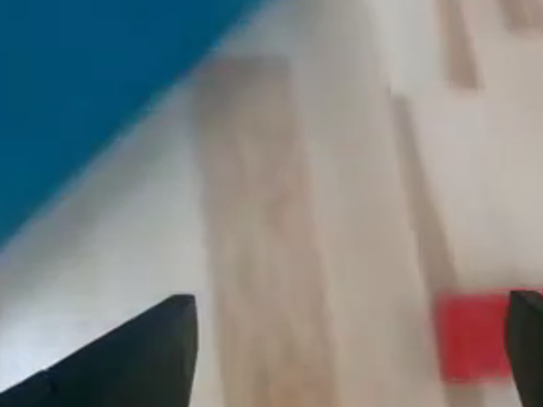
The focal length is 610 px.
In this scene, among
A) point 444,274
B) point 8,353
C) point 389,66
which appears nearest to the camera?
point 8,353

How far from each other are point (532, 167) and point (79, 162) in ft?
0.666

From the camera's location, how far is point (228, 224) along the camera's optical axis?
10.35 inches

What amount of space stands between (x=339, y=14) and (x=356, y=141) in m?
0.065

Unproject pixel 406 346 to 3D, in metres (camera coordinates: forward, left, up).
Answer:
(0.256, -0.058, -0.061)

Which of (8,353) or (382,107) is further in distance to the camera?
(382,107)

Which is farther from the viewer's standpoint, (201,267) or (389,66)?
(389,66)

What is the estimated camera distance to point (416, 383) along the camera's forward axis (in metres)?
0.253

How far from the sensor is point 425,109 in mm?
284

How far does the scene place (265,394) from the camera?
0.810 ft

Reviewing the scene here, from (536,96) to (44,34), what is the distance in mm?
232

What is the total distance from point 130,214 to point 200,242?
32mm

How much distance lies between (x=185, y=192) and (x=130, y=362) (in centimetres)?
19.0

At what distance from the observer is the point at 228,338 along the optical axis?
0.251 meters

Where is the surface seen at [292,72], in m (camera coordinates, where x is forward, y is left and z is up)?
(0.283, -0.010, 0.061)

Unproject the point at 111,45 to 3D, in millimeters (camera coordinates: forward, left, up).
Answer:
(277, 71, 71)

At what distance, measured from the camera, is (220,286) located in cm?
25.6

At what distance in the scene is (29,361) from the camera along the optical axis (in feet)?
0.799

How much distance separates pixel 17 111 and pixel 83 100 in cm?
2.8

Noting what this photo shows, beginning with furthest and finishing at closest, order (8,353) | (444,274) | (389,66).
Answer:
1. (389,66)
2. (444,274)
3. (8,353)

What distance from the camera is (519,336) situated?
0.323 ft

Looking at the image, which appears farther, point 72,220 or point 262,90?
point 262,90

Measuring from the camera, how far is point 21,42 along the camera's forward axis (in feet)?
0.900
